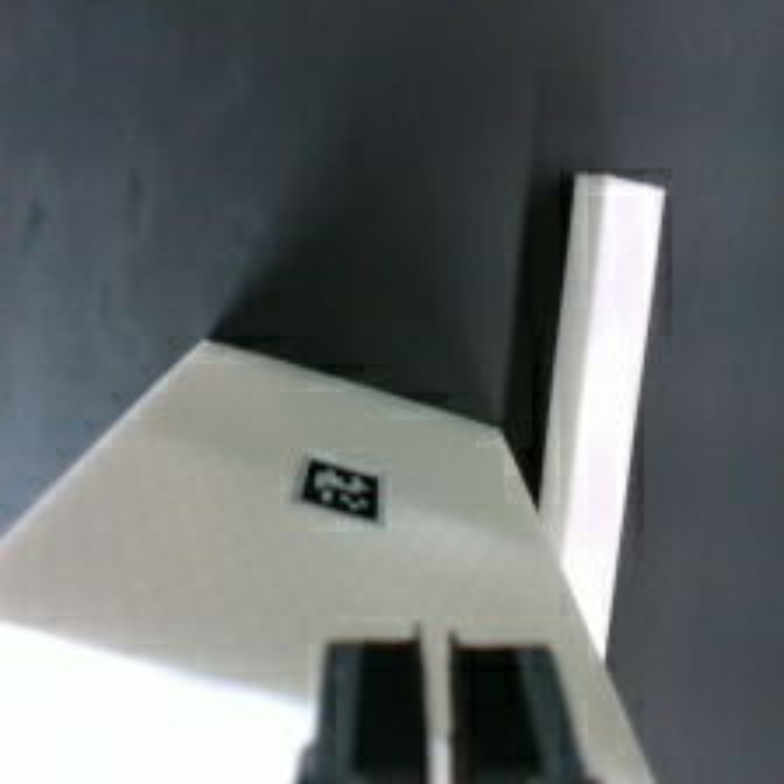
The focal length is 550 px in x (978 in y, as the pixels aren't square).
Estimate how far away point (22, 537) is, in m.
0.10
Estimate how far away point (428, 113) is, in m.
0.21
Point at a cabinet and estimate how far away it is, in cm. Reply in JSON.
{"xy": [246, 495], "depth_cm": 13.6}
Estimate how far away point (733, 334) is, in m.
0.22
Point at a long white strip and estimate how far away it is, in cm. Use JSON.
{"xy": [607, 390], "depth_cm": 19.3}
